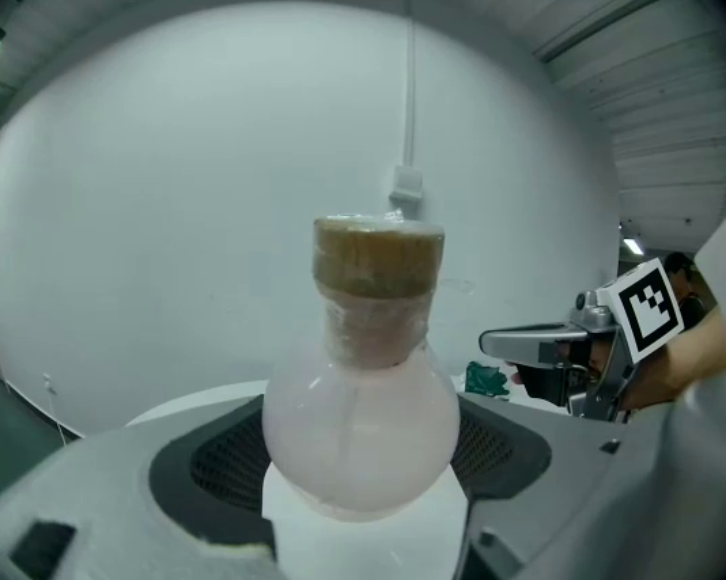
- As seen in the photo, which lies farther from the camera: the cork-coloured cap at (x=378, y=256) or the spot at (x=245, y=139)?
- The spot at (x=245, y=139), by depth.
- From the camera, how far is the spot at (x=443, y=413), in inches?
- Close to 2.4 inches.
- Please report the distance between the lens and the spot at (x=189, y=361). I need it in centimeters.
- It's roughly 49.9 centimeters from the lens.
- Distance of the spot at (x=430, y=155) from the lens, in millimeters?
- Close to 570 millimeters.
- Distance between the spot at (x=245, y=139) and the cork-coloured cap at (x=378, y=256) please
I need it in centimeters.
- Around 67.4 centimeters, point to point.
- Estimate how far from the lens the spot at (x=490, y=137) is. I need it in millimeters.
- Estimated at 607 millimeters.
